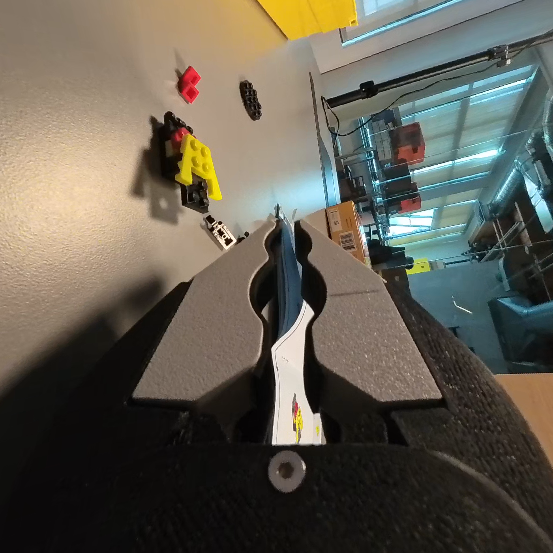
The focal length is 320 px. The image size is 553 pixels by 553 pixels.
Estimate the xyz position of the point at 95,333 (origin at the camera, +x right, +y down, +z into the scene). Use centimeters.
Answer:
(-5.6, 1.7, 10.3)

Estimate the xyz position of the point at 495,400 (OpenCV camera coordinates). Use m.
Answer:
(0.044, 0.025, 0.064)

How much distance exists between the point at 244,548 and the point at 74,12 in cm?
16.1

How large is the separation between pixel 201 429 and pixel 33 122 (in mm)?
98

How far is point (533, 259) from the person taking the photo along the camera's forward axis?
477.7 centimetres

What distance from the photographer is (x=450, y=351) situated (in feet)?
0.244

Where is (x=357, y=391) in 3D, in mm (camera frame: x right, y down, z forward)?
(17, 23, 67)

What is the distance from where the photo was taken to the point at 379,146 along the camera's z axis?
3.390 metres

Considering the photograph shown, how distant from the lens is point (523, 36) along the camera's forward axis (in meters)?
2.501

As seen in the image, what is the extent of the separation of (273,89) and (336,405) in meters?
0.352

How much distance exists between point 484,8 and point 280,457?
13.239ft

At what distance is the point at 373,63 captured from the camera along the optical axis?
9.796 ft

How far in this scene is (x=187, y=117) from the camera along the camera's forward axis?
168mm

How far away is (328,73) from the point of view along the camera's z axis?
3150 mm

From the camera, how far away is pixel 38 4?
0.098 meters

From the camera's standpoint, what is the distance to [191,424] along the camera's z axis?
64mm

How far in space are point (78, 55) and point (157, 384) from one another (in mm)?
117
